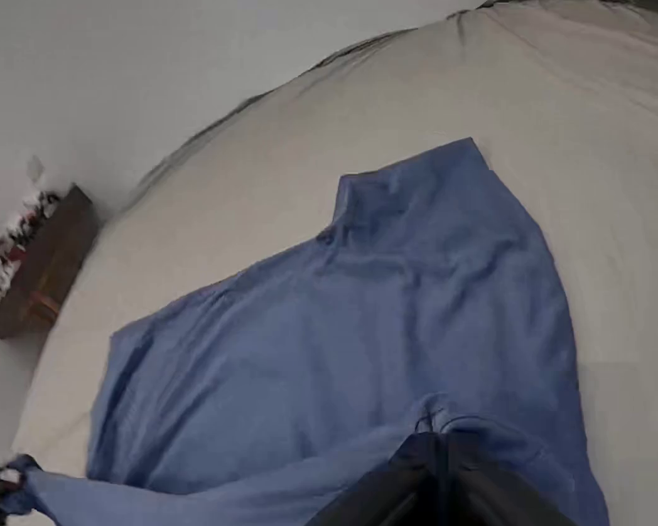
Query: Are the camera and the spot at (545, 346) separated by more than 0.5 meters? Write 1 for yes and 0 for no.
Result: 0
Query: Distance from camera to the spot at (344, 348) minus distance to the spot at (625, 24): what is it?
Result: Roughly -0.133 meters
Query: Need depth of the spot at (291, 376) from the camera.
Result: Roughly 0.304 meters
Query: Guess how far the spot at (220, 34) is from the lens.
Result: Roughly 1.067 meters
